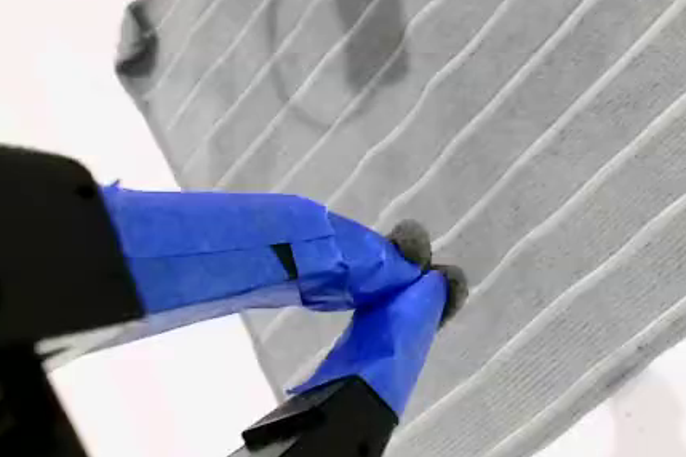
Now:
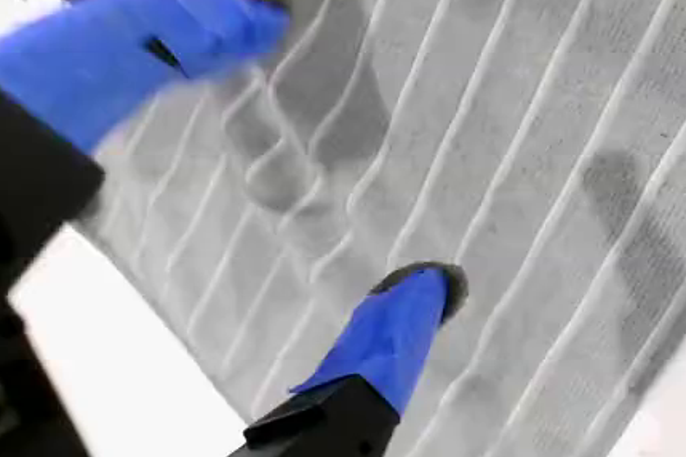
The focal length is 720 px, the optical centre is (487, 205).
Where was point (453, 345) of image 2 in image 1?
[474, 258]
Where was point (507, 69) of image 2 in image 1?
out of view
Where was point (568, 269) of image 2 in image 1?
[620, 213]
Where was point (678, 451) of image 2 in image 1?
[671, 425]
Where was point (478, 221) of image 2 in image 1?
[544, 141]
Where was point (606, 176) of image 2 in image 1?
out of view
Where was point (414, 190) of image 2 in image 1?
[489, 93]
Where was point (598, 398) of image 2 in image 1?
[606, 350]
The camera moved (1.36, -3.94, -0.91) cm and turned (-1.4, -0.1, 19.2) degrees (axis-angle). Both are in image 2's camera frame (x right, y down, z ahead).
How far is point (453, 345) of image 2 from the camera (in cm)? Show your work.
In image 1: (474, 258)
Lens distortion: small
Without the rotation = (474, 258) rotated by (1.4, 0.1, -19.2) degrees = (490, 242)
Shift in y = 242 - 345 = -103 px
Pixels from centre = 242 - 205 = 37 px
Depth = (focal length × move down - pixels from centre × move ahead) / shift = (720 × (-3.94) - 37 × (-0.91)) / (-103) = (-2836.8 - (-33.67)) / (-103) = -2803.13 / (-103) = 27.2 cm
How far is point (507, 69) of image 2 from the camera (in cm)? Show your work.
In image 1: out of view, so can't triangulate
Estimated depth ≈ 24.5 cm
